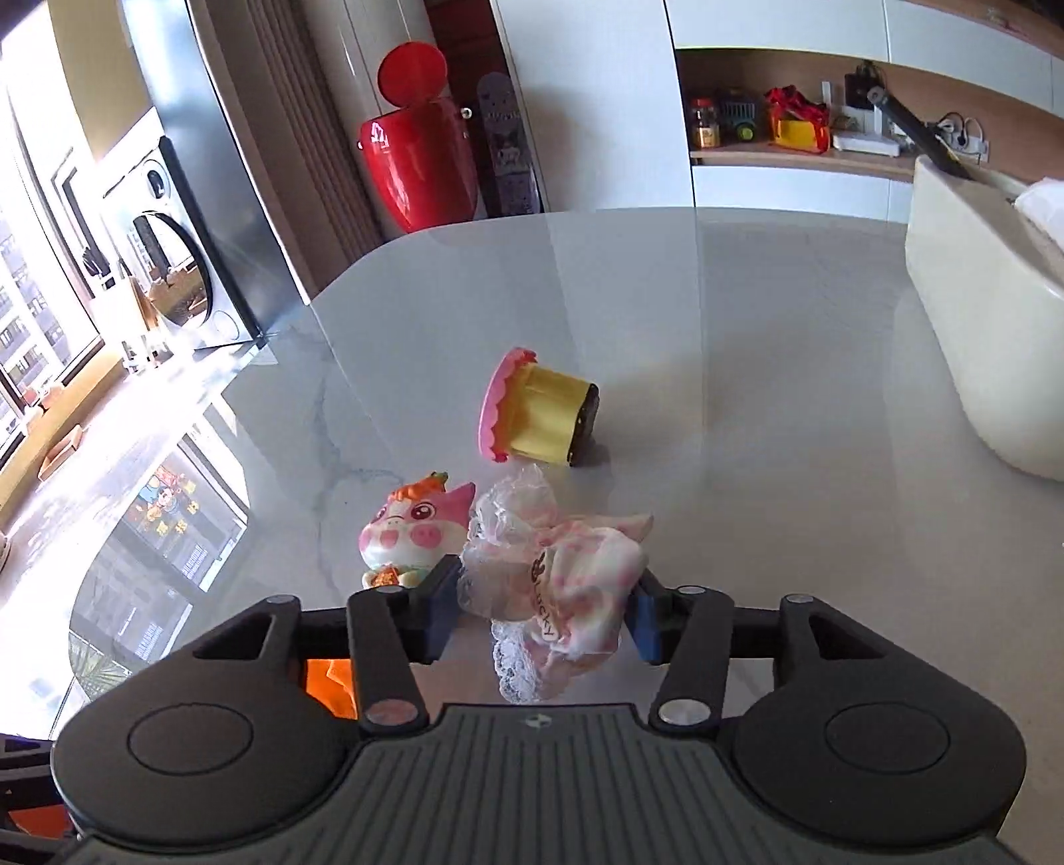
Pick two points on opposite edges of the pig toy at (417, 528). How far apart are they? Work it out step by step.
Physical size ≈ 5.3 cm
Edge pixels: (366, 566), (475, 487)
Apparent size = √((475 − 366)² + (566 − 487)²) = 135 px
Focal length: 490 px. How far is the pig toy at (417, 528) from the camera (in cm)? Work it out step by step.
Distance = focal length × physical size / apparent size = 490 × 5.3 / 135 = 19.2 cm
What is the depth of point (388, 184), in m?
1.054
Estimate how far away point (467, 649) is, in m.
0.169
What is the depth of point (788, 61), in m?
0.958
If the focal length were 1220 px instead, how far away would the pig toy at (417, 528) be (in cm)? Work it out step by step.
Distance = focal length × physical size / apparent size = 1220 × 5.3 / 135 = 47.9 cm
